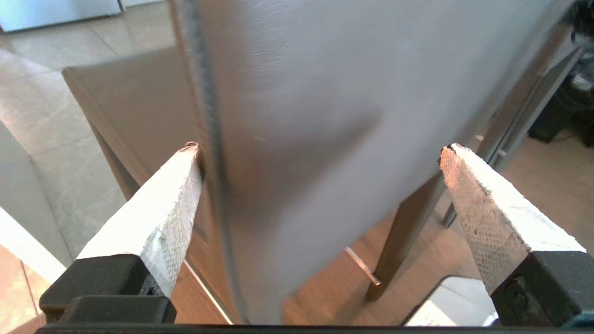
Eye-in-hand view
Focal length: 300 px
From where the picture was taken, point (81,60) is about 1.56 m away.
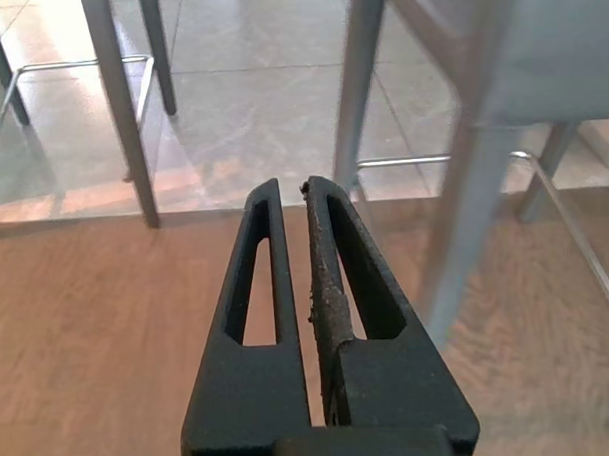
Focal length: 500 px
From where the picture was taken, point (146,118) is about 1.25 m away.
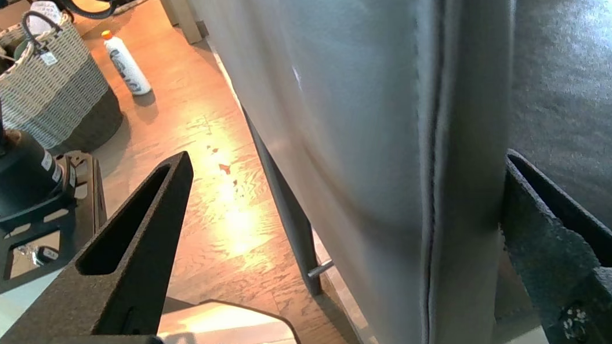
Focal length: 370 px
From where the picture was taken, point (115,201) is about 1.14 m away.
